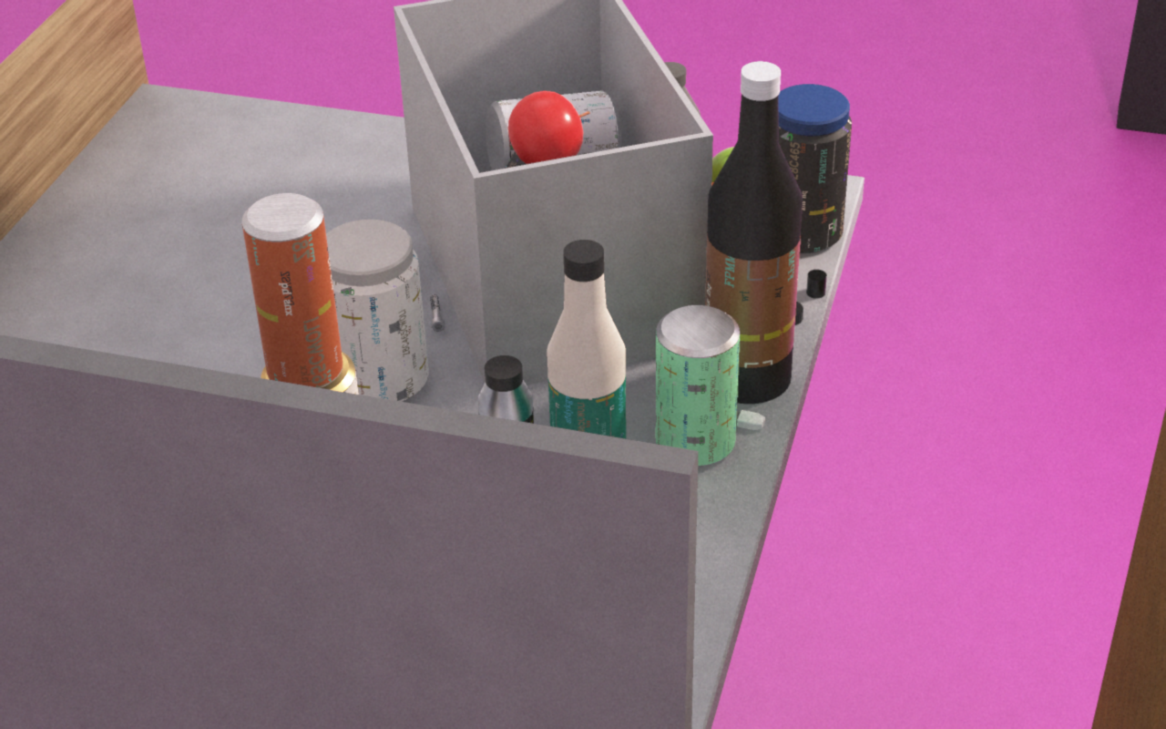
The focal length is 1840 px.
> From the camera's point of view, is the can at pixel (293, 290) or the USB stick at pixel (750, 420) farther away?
The USB stick is the farther one.
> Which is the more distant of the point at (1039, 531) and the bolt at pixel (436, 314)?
My answer is the point at (1039, 531).
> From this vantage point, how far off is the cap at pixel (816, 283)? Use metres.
I'd say 1.67 meters.
